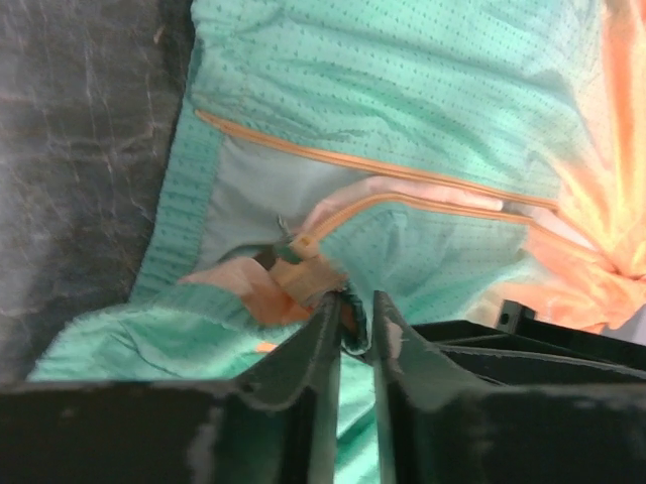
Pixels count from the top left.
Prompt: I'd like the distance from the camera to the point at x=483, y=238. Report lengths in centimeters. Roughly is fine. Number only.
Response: 33

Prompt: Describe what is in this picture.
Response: Dark gripper jaws are at a teal and orange garment with an open, orange-edged zipper, lying on a dark, worn surface.

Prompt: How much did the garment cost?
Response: Can't tell from the photo

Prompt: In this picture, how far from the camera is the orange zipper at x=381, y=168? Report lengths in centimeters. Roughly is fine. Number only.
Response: 26

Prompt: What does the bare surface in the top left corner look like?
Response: Dark, scuffed and scratched

